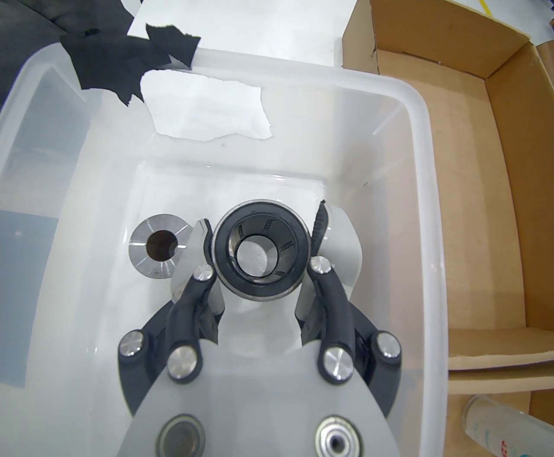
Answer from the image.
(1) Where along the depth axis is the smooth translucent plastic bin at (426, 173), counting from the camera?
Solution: Approximately 0.091 metres.
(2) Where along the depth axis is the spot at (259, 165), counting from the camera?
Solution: Approximately 0.178 metres.
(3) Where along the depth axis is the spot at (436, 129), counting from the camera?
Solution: Approximately 0.214 metres.
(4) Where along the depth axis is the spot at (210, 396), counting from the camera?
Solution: Approximately 0.050 metres.
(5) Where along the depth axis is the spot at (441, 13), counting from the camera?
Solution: Approximately 0.184 metres.
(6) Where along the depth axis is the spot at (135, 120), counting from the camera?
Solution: Approximately 0.134 metres.
